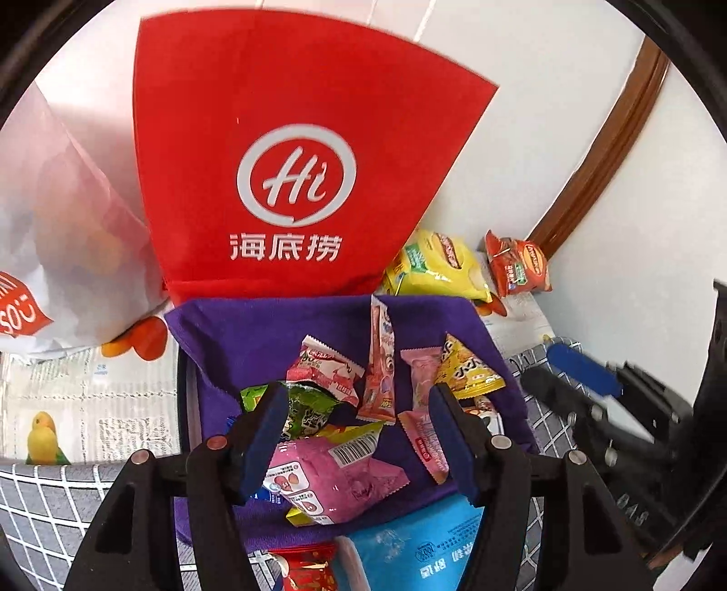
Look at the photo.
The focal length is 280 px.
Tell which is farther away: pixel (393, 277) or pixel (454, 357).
pixel (393, 277)

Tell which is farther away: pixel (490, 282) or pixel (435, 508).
pixel (490, 282)

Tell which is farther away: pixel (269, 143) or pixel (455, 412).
pixel (269, 143)

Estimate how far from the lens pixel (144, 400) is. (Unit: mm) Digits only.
190

